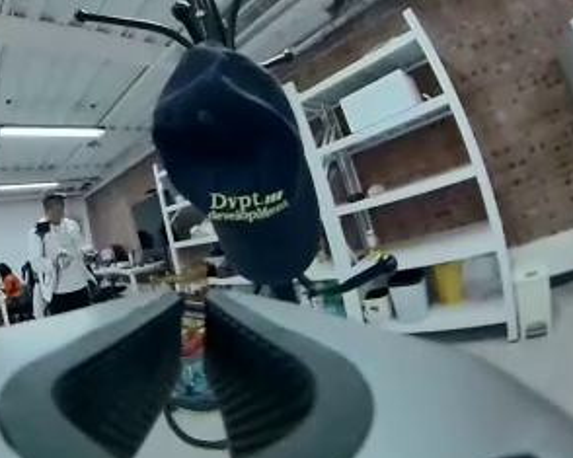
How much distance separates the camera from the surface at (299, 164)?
approx. 29 cm
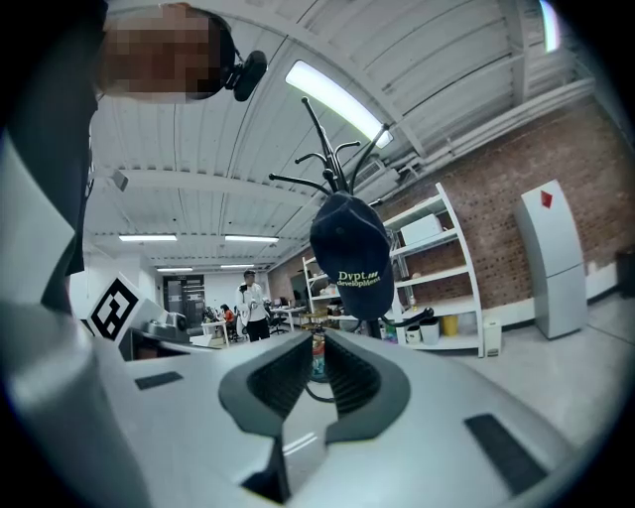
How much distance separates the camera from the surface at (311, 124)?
approx. 136 cm
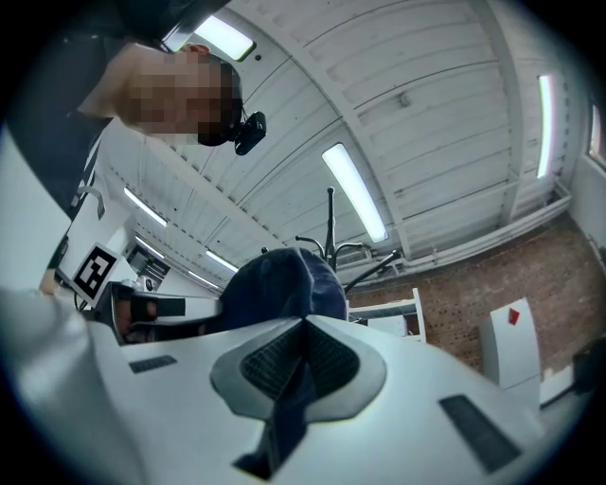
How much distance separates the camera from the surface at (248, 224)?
approx. 221 cm
